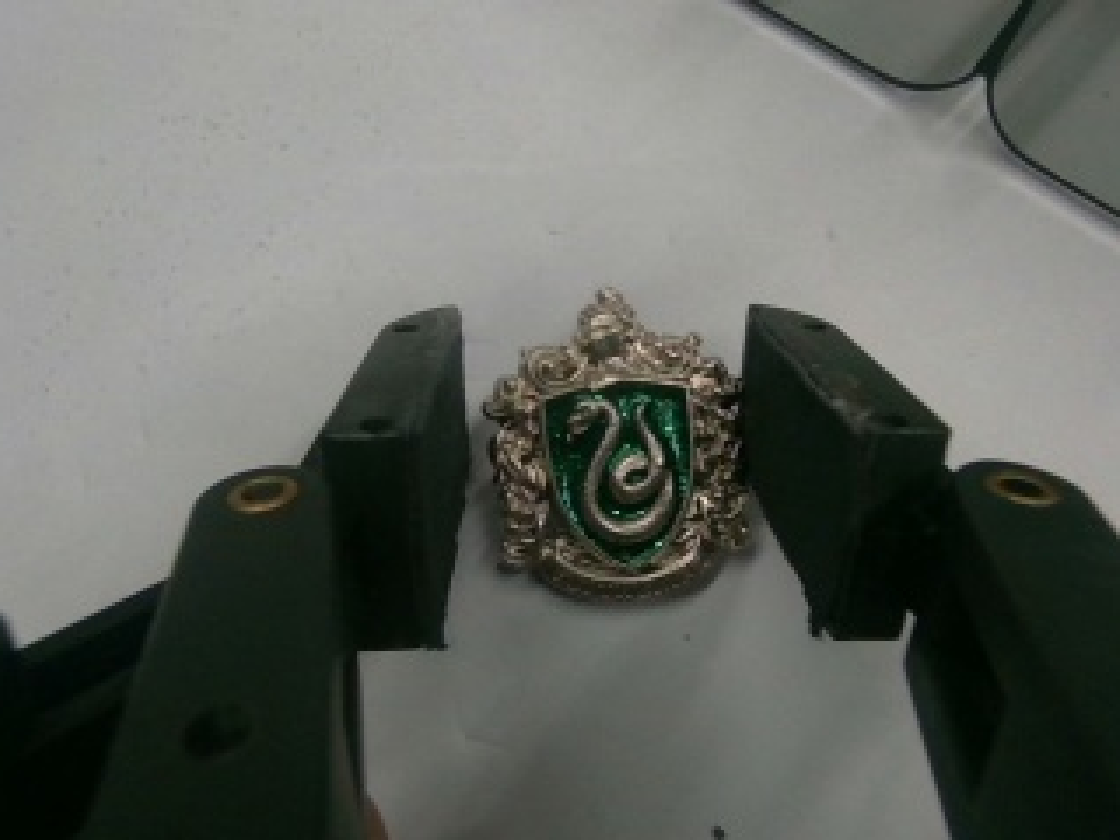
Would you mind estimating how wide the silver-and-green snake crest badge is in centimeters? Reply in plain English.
Maybe 3.0 cm.
